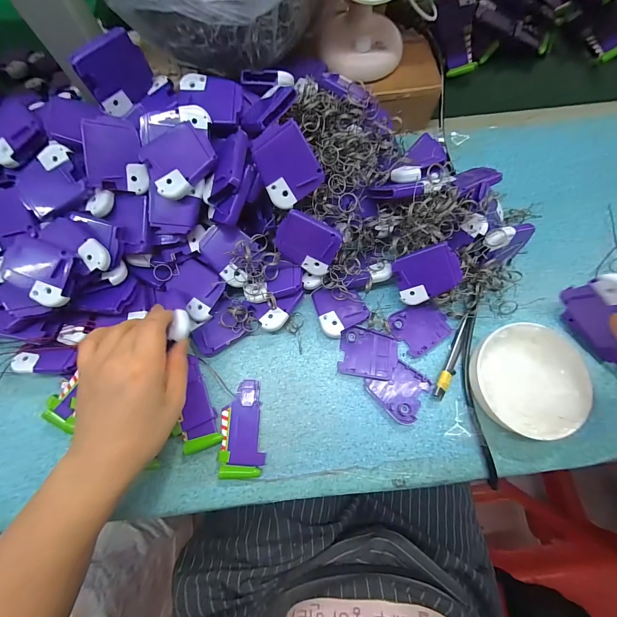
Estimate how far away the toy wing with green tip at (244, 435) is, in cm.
29.0
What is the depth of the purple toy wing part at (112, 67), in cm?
26.7
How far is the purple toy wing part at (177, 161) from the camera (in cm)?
26.4
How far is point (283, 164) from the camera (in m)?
0.26
